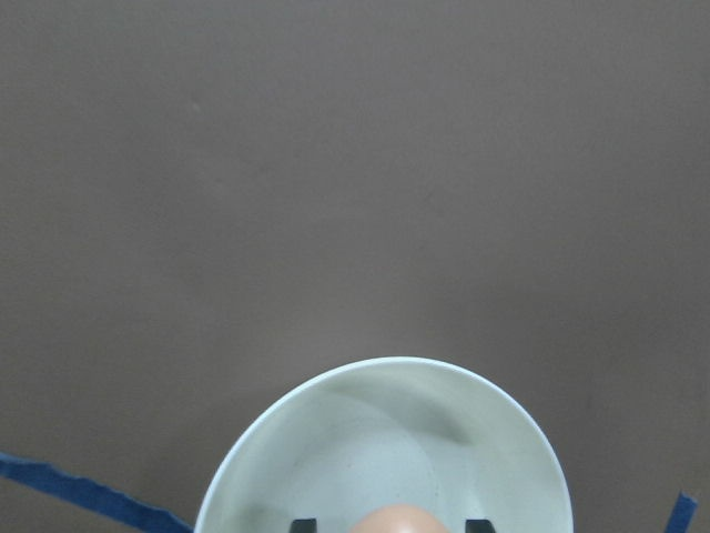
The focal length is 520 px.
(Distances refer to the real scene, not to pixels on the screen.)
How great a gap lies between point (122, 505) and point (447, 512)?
115 mm

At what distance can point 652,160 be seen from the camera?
0.723 ft

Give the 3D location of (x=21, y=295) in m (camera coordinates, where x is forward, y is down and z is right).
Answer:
(0.172, 0.009, -0.111)

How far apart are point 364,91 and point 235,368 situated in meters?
0.113

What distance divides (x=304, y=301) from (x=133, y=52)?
0.105 metres

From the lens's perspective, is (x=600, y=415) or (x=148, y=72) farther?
(x=600, y=415)

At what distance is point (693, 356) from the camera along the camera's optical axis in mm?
223

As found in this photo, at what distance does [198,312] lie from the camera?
18.2cm

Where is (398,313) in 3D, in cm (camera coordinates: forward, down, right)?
(19.7, 1.7, 1.7)

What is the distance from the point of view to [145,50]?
0.180 m

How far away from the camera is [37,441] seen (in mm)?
171

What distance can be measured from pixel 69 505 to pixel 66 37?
158mm

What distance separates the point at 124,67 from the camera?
17.8 cm

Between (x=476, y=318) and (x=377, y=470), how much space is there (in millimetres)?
69

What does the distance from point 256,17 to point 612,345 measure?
0.191 m

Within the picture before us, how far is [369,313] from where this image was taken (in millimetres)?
195

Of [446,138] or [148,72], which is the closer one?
[148,72]

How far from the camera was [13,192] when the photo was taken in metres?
0.172

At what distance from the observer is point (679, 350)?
0.222m

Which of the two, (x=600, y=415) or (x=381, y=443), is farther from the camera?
(x=600, y=415)

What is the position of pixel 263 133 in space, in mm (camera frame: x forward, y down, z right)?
(187, -49, -33)
